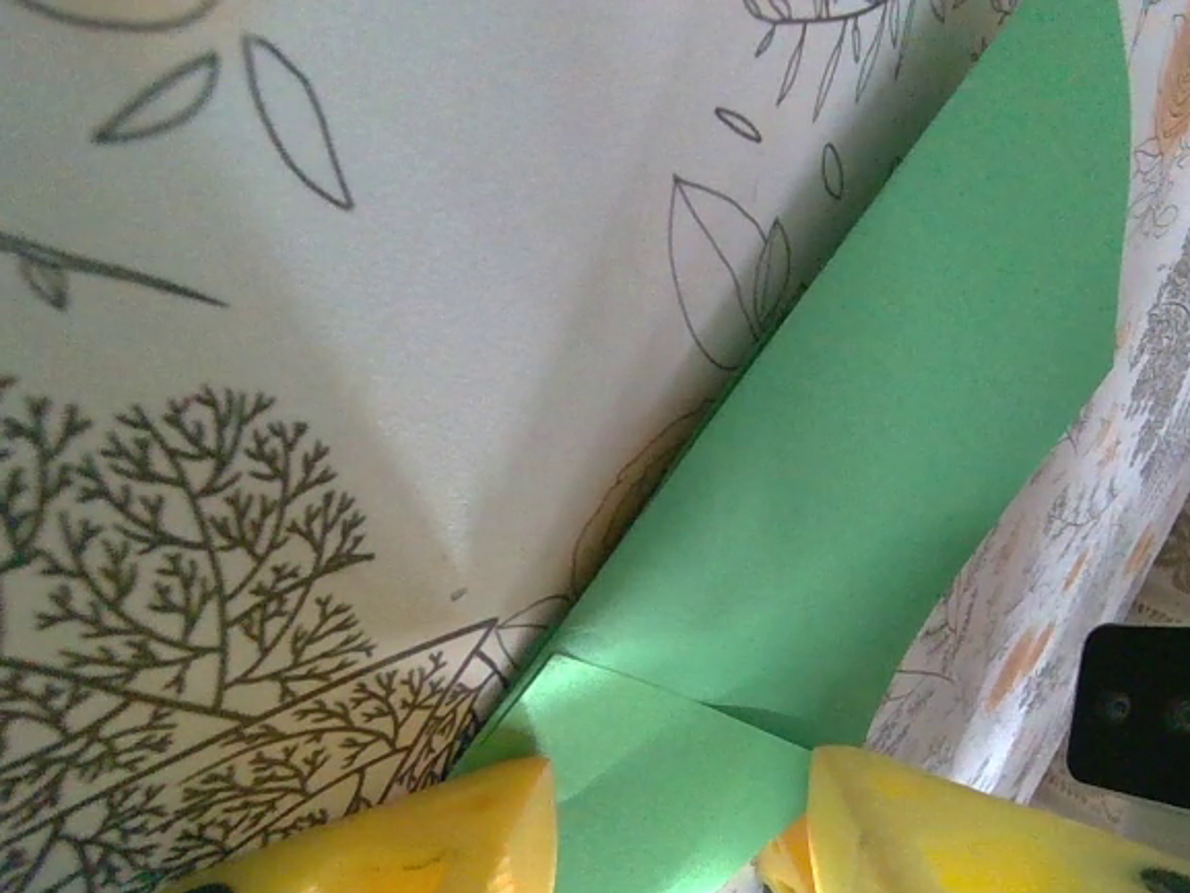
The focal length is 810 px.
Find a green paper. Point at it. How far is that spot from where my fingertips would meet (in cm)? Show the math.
Where the fingertips would meet: pixel (682, 790), depth: about 9.4 cm
Green paper: pixel (772, 586), depth: about 10.8 cm
Forward = object depth - fingertip depth = 10.8 - 9.4 = 1.4 cm
Right of the fingertips: about 1.2 cm
Down from the fingertips: about -2.2 cm
Straight-line distance = sqrt(forward^2 + right^2 + down^2) = sqrt(1.4^2 + 1.2^2 + (-2.2)^2) = 2.9 cm
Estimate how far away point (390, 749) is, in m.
0.077
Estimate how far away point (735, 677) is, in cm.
11.0
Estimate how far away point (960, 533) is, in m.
0.134
